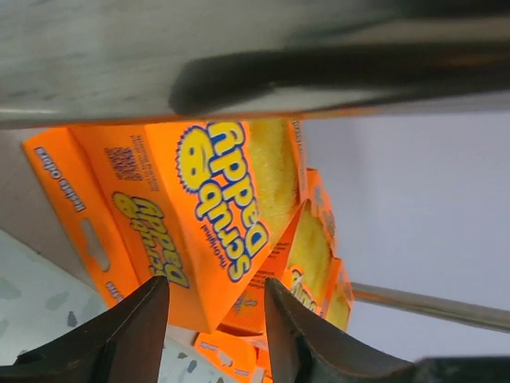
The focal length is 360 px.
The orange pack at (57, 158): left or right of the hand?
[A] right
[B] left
B
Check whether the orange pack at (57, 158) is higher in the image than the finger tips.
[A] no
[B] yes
B
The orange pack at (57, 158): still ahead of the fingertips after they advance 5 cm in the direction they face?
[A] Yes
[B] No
B
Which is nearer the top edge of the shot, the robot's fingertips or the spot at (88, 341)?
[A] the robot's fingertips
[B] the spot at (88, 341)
A
